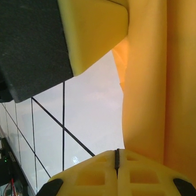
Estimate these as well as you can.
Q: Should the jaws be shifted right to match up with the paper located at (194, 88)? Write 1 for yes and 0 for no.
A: 1
